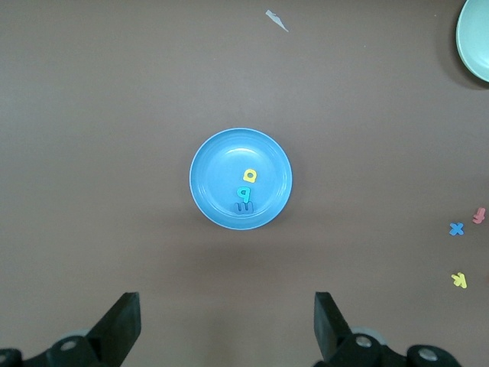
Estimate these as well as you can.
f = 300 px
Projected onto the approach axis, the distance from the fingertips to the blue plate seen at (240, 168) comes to 42.5cm.
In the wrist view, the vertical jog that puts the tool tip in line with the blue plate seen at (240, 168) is 6.1cm up.
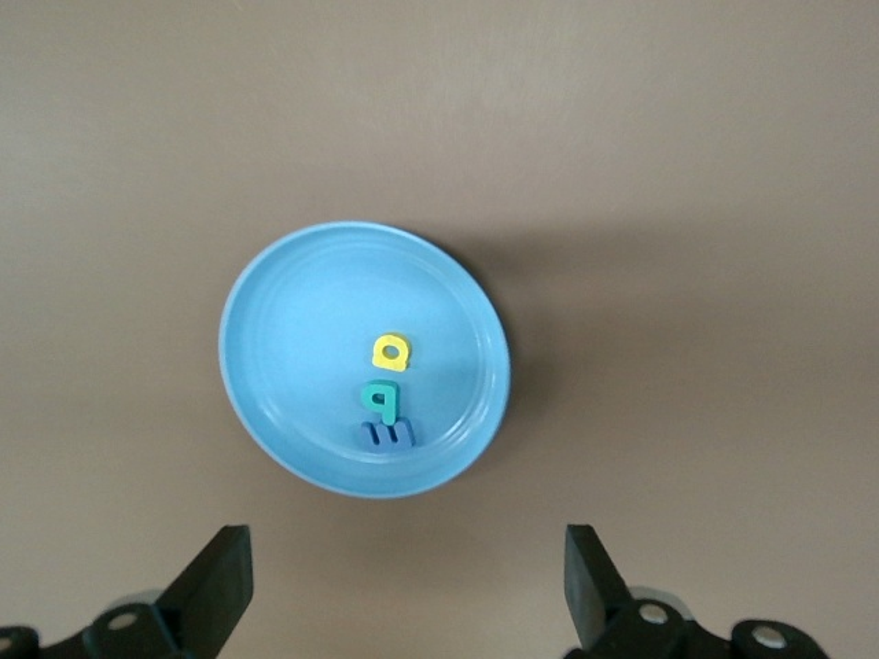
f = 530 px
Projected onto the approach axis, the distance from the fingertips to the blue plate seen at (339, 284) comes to 19.7cm.
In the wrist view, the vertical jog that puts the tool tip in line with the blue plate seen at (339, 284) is 7.9cm up.
